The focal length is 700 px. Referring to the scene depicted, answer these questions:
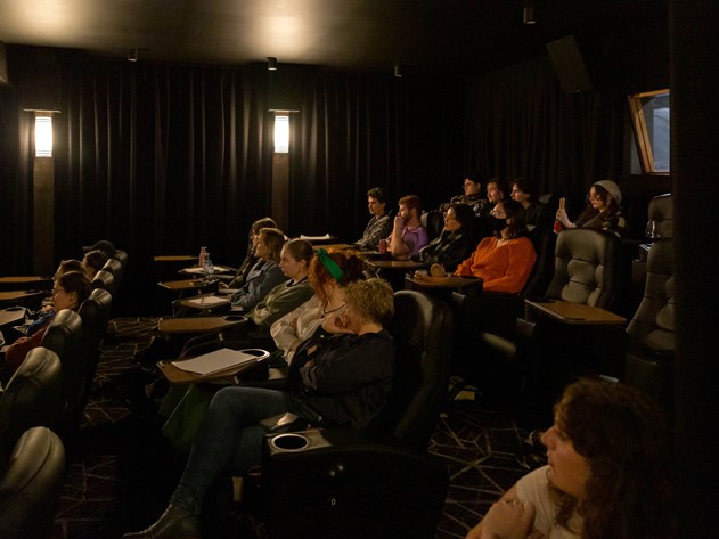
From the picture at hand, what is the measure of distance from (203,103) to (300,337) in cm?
578

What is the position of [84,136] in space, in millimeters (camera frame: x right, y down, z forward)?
(-3239, -1573, 8268)

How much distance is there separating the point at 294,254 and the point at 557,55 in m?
4.02

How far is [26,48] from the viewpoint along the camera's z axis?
7646 mm

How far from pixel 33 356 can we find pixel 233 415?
848 mm

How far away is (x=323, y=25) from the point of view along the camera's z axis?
21.5ft

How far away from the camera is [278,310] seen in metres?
4.24

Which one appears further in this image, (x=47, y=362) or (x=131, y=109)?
(x=131, y=109)

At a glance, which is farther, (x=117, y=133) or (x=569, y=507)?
(x=117, y=133)

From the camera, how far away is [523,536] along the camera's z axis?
1.65 metres

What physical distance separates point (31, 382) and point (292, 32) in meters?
5.49

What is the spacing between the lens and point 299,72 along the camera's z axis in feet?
28.4

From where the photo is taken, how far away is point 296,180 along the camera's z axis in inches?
363

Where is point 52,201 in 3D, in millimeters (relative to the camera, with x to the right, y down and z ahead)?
(-3544, -791, 8100)

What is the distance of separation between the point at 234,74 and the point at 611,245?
5960mm

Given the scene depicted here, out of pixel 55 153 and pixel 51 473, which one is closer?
pixel 51 473

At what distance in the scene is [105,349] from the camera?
632 centimetres

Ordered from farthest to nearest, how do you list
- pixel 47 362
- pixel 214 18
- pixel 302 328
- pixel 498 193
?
pixel 498 193 > pixel 214 18 > pixel 302 328 > pixel 47 362

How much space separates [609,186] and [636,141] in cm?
98

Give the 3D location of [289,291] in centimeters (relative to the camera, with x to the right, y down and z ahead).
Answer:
(-42, 13, 426)

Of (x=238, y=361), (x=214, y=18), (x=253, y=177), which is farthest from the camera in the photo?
(x=253, y=177)

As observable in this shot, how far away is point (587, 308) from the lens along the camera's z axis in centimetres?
403

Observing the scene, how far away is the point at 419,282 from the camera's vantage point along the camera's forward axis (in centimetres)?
521
